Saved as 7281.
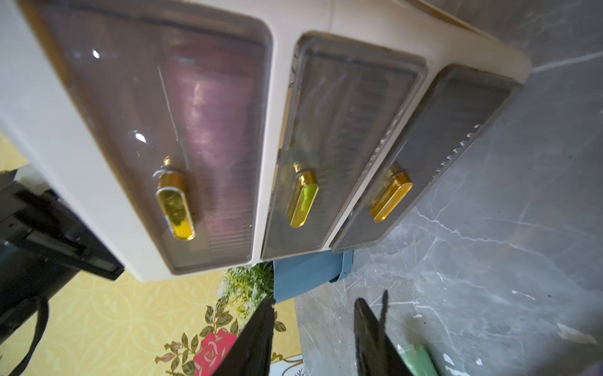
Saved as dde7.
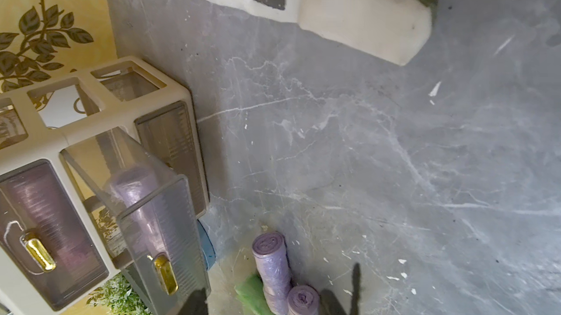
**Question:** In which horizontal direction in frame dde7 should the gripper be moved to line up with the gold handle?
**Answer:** left

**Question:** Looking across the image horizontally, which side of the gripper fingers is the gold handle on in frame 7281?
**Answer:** right

